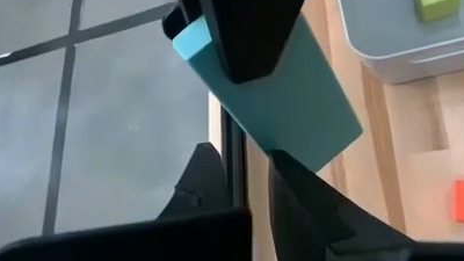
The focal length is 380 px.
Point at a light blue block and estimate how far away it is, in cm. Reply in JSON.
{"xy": [290, 109], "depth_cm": 11.0}
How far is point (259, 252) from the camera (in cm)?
35.2
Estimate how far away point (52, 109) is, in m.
1.93
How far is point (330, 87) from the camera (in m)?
0.11
